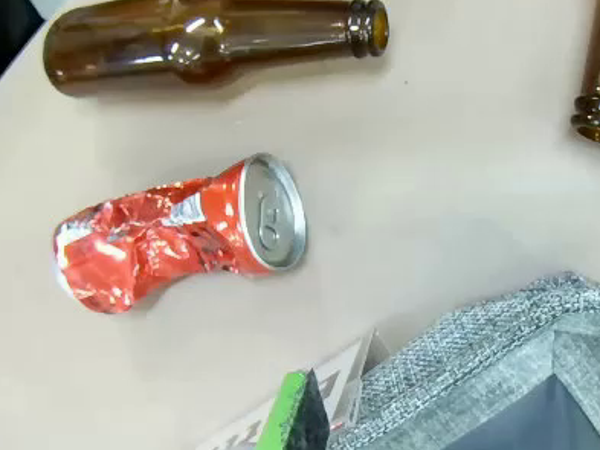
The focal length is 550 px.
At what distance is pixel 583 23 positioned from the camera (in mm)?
220

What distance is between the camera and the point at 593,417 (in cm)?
19.8

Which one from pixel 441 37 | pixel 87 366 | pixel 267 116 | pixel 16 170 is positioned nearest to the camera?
pixel 441 37

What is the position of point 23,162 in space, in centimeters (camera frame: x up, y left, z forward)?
(4.3, 19.6, 35.7)

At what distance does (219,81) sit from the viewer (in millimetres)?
265

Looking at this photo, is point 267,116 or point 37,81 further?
point 37,81

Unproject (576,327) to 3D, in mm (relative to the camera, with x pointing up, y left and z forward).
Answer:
(-40, -105, 192)

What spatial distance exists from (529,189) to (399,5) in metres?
0.11

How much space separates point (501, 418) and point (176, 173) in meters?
0.21

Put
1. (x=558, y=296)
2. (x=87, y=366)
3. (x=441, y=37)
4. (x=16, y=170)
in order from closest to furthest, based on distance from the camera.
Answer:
1. (x=558, y=296)
2. (x=441, y=37)
3. (x=87, y=366)
4. (x=16, y=170)

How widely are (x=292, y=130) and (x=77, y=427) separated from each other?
228 mm

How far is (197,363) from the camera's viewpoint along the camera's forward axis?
0.28m

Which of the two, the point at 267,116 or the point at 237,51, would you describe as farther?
the point at 267,116

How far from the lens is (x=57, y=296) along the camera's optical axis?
33.1cm

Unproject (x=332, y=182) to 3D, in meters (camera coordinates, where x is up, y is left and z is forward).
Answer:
(0.020, -0.015, 0.263)

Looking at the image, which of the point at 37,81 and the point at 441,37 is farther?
the point at 37,81

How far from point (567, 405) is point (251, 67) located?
210 millimetres

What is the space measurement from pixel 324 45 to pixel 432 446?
0.604ft

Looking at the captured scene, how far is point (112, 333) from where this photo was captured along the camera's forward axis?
0.31 meters

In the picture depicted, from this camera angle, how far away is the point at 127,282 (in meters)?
0.27

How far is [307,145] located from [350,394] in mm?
129

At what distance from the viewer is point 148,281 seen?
27.0 cm

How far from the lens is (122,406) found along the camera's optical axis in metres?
0.30
